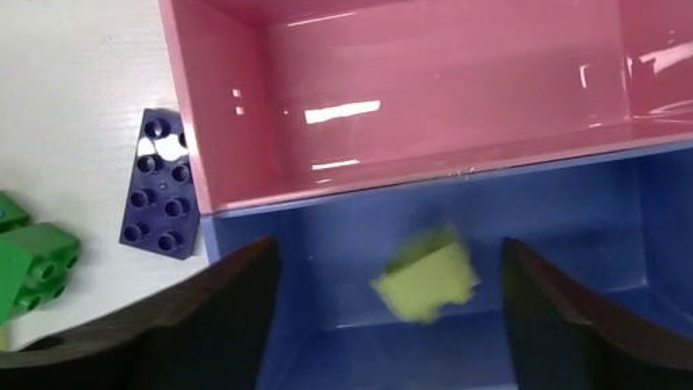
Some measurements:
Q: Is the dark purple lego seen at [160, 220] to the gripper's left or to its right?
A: Left.
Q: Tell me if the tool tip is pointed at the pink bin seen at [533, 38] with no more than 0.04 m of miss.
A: No.
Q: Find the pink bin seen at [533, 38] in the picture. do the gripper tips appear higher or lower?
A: Lower.
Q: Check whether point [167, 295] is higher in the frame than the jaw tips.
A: No.
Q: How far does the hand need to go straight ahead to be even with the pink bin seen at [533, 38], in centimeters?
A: 11.4 cm.
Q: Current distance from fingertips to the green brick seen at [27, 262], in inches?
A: 6.7 in.
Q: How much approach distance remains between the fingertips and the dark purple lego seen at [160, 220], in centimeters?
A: 5.9 cm.
